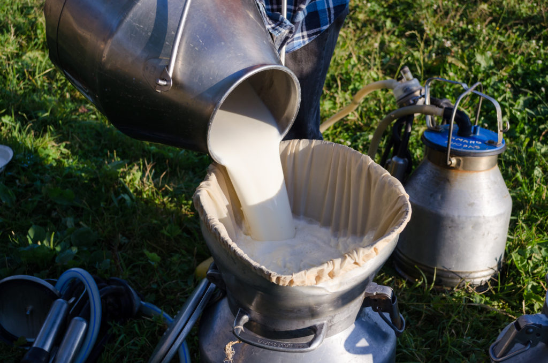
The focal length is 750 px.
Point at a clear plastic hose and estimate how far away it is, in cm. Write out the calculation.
Location: (357, 100)
Endpoints: (319, 128), (395, 80)
Span in pixels = √((395 - 319)² + (128 - 80)²) = 90 px
Real span ≈ 20.9 cm
Depth = focal length · real span / span in pixels = 750 · 20.9 / 90 = 174.2 cm
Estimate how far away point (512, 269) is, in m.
1.572
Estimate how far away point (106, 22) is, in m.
1.071
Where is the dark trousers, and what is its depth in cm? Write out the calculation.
Location: (312, 78)
Endpoints: (299, 137), (347, 7)
Span in pixels = √((347 - 299)² + (137 - 7)²) = 139 px
Real span ≈ 29.5 cm
Depth = focal length · real span / span in pixels = 750 · 29.5 / 139 = 159.2 cm
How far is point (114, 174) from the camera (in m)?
1.782
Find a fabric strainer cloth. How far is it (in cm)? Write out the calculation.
Location: (317, 199)
Endpoints: (197, 209), (409, 202)
Span in pixels = √((409 - 197)² + (209 - 202)²) = 212 px
Real span ≈ 36.8 cm
Depth = focal length · real span / span in pixels = 750 · 36.8 / 212 = 130.2 cm
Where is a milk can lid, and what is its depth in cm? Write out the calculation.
Location: (462, 143)
Endpoints: (421, 137), (505, 145)
Span in pixels = √((505 - 421)² + (145 - 137)²) = 84 px
Real span ≈ 16.4 cm
Depth = focal length · real span / span in pixels = 750 · 16.4 / 84 = 146.4 cm
